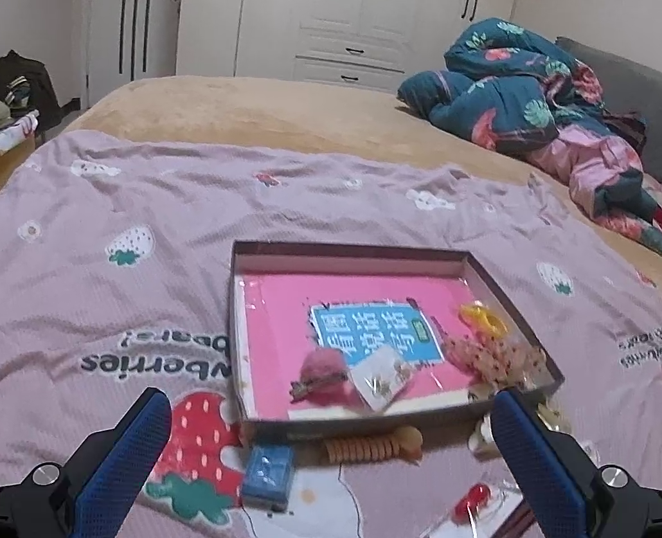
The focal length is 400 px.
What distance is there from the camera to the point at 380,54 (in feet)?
8.187

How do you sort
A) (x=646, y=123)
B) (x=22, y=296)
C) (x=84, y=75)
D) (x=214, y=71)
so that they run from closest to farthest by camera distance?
(x=22, y=296), (x=646, y=123), (x=214, y=71), (x=84, y=75)

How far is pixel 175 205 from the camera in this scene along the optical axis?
1.686ft

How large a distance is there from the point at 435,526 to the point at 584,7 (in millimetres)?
2883

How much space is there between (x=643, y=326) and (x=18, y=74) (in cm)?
256.5

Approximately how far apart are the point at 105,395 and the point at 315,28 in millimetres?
2664

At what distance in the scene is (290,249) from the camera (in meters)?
0.441

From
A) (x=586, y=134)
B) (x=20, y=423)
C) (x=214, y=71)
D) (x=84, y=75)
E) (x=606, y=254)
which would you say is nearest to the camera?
(x=20, y=423)

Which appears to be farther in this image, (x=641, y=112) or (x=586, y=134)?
(x=641, y=112)

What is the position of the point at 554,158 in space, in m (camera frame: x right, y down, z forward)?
(0.706, -0.357, 1.079)

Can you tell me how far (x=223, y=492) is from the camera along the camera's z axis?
0.230 meters

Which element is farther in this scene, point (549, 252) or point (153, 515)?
point (549, 252)

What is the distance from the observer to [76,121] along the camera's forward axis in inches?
33.46

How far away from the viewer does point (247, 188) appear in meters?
0.573

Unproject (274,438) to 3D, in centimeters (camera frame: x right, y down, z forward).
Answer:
(-4.0, 11.9, 25.9)

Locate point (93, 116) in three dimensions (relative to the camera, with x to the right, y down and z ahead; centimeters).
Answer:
(-63.7, -41.8, 87.2)

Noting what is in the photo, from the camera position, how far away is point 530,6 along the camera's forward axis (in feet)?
7.234

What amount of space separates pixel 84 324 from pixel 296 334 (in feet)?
0.673

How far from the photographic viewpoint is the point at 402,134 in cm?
112.9

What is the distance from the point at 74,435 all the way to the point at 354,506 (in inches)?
8.39

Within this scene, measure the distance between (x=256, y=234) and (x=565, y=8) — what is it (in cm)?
280.4

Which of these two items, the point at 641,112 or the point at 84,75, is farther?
the point at 84,75

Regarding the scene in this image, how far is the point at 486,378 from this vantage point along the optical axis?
1.072ft
